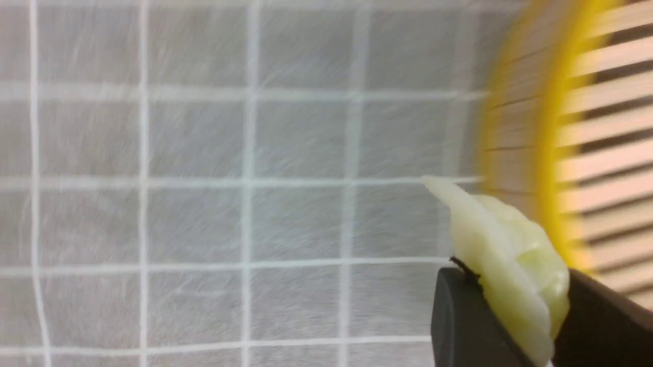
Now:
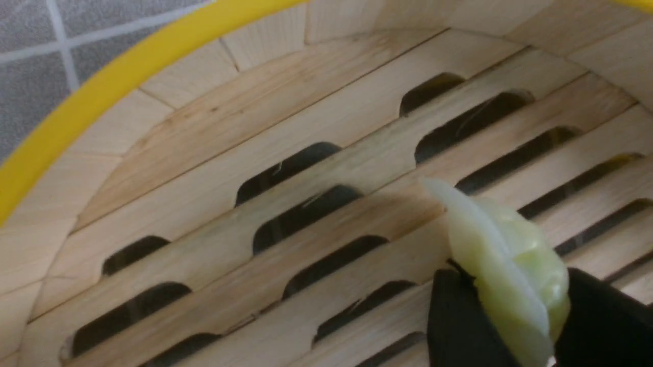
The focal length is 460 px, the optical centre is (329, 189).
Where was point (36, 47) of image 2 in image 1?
out of view
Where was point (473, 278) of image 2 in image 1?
on the gripper
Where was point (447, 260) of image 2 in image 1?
moved
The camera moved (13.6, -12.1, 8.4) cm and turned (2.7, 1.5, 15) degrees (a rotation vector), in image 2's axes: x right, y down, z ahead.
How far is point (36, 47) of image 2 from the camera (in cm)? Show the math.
In image 1: out of view, so can't triangulate
Estimated depth ≈ 13.5 cm
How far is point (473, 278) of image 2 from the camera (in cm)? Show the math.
In image 1: it moves with the camera, so can't triangulate
Estimated depth ≈ 10.4 cm
